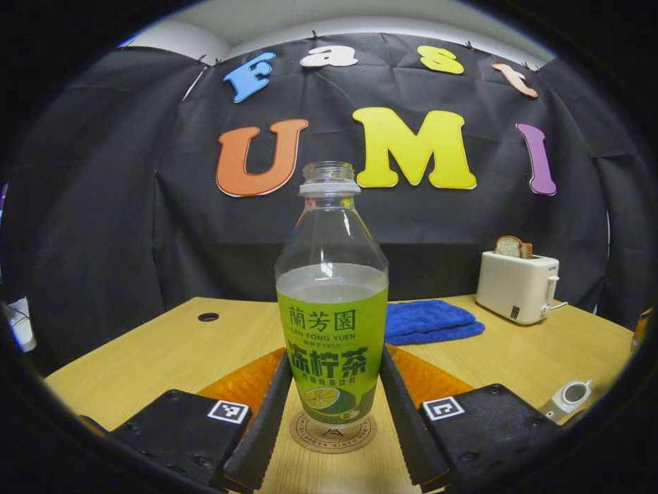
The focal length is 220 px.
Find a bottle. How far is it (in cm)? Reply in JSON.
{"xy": [330, 264], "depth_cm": 10.4}
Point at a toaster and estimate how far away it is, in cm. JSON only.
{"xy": [518, 281], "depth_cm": 37.6}
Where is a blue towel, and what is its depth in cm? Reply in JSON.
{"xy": [424, 321], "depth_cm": 40.1}
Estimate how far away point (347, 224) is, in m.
0.111
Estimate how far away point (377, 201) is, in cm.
59.1
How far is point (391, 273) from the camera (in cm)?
60.4
